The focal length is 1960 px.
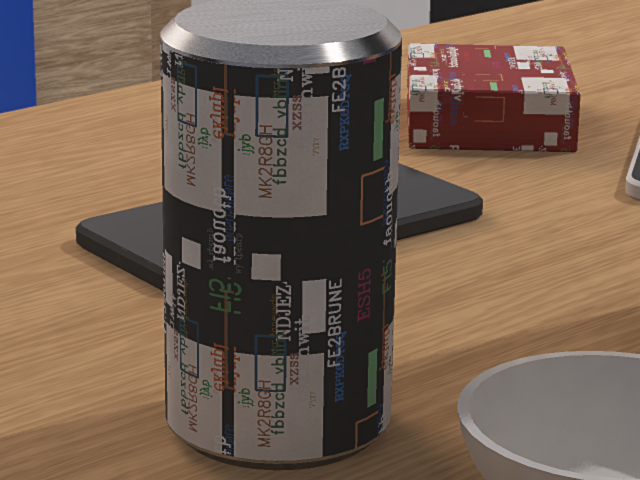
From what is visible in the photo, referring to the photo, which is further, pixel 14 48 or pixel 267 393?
pixel 14 48

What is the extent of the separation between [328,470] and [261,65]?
0.391 ft

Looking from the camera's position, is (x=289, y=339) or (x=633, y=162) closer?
(x=289, y=339)

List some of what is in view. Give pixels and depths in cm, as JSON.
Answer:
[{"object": "can", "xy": [279, 228], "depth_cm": 52.1}]

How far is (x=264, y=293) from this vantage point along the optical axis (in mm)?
527

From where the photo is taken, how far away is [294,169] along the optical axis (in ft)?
1.692

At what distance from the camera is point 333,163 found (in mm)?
518

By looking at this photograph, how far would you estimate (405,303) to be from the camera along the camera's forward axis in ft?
2.199

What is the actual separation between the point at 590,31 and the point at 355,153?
1.789 feet

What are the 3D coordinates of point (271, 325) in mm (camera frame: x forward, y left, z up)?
(530, 13, -23)

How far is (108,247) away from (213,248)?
0.581 ft

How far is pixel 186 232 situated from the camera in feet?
1.750

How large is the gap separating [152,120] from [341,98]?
0.370 metres

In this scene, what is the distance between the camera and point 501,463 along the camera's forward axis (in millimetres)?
495

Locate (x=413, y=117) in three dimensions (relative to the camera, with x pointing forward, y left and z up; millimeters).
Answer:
(834, -40, 52)

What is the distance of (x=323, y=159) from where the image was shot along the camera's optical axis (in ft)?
1.696

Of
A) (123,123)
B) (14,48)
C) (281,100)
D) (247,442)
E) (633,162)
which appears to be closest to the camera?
(281,100)

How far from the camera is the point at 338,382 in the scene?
54.1 centimetres
